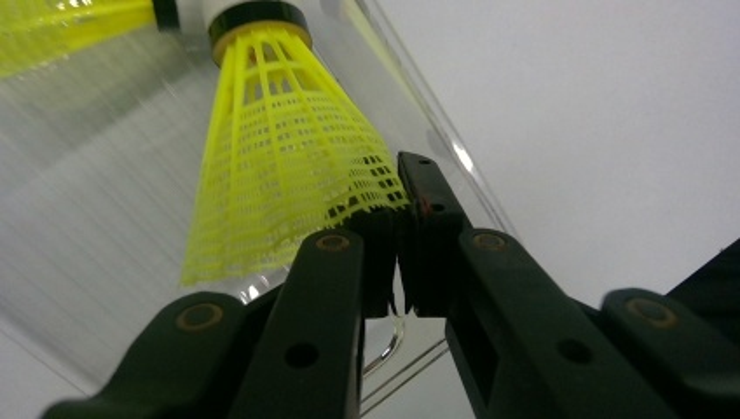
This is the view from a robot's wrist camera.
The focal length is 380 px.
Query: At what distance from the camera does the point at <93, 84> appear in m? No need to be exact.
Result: 0.13 m
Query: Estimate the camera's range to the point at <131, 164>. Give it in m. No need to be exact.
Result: 0.13 m
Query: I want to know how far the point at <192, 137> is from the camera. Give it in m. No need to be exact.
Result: 0.14 m
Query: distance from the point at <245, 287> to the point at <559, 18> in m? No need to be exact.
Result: 0.17 m
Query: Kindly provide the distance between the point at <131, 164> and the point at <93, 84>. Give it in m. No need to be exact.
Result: 0.03 m
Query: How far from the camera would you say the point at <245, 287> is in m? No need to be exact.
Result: 0.15 m
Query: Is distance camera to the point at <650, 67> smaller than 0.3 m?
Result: Yes
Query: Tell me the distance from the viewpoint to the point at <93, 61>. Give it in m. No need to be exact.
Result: 0.12 m
